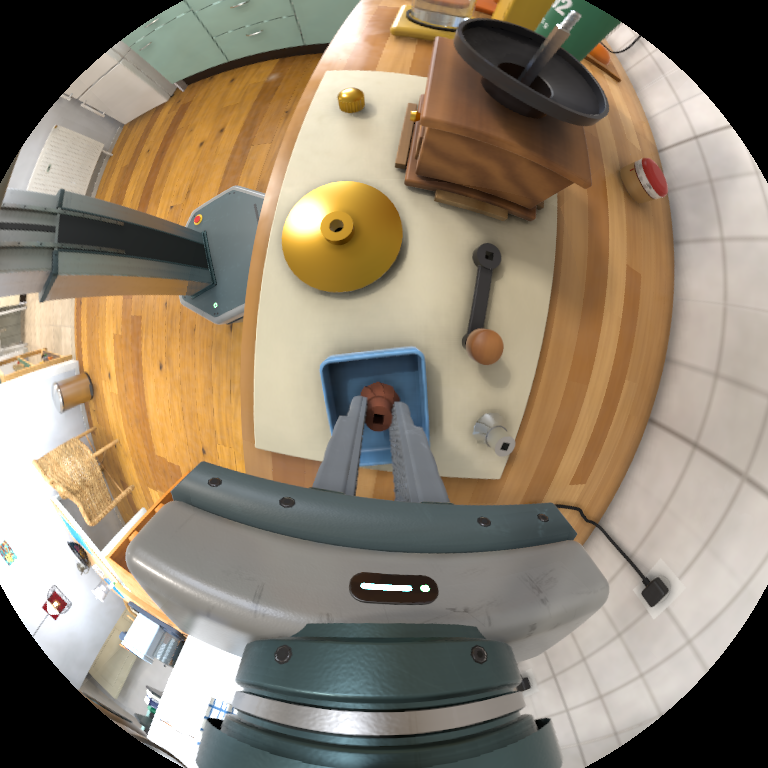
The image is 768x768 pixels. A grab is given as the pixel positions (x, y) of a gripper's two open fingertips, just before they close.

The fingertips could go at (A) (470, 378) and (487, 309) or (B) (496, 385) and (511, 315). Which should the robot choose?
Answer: A

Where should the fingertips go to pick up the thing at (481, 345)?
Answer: [[466, 370], [483, 316]]

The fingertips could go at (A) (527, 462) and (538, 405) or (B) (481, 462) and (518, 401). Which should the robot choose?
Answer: B

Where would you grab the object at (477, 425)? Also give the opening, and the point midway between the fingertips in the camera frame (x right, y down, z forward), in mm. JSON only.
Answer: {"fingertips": [[488, 459], [493, 397]], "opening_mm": 68, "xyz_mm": [106, 46, 241]}

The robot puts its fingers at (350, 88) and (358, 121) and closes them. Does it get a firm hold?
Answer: Yes

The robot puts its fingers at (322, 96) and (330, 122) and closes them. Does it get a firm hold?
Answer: No

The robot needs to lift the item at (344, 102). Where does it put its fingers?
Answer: [[329, 107], [375, 101]]

